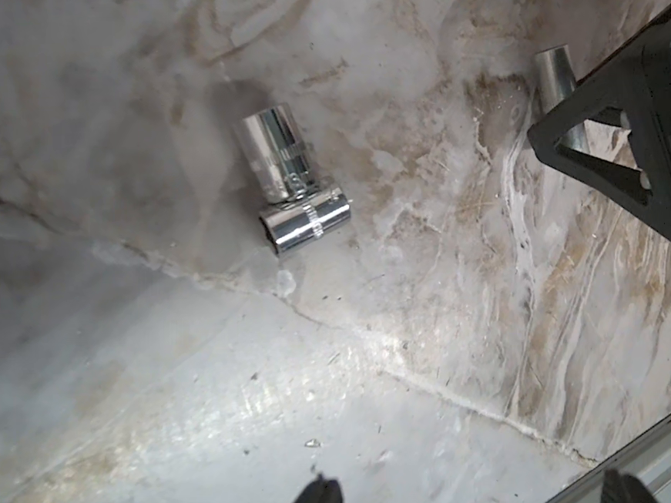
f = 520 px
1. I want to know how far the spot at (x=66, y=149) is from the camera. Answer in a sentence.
The spot at (x=66, y=149) lies at roughly 16.0 cm from the camera.
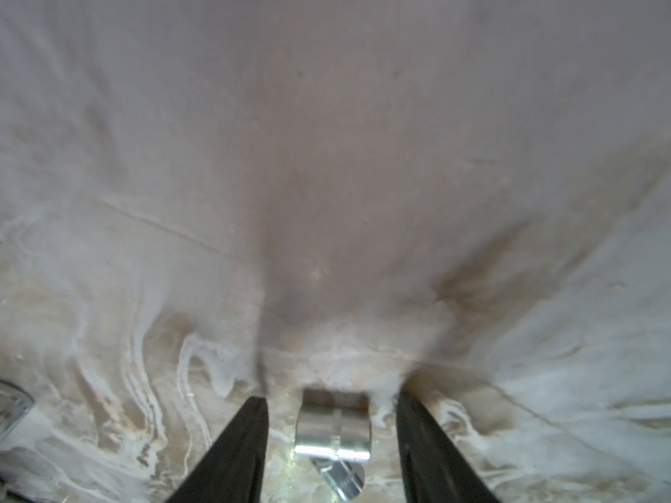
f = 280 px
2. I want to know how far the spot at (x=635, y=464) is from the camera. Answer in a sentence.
The spot at (x=635, y=464) lies at roughly 10.3 cm from the camera.
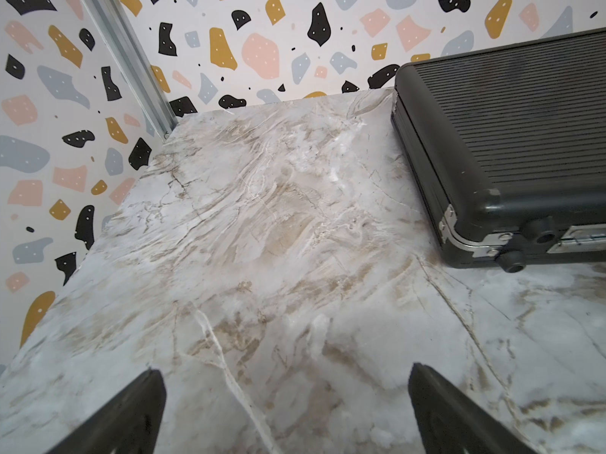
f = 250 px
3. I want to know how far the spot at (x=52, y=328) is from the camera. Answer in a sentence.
The spot at (x=52, y=328) lies at roughly 20.3 cm from the camera.
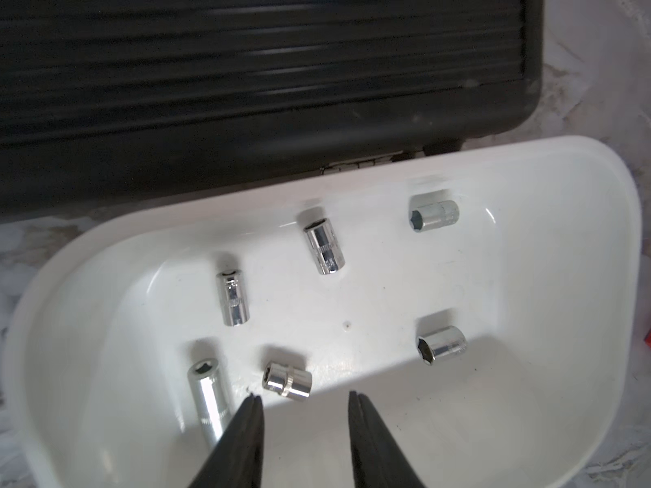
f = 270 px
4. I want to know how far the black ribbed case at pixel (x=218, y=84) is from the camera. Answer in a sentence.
The black ribbed case at pixel (x=218, y=84) lies at roughly 7.7 cm from the camera.
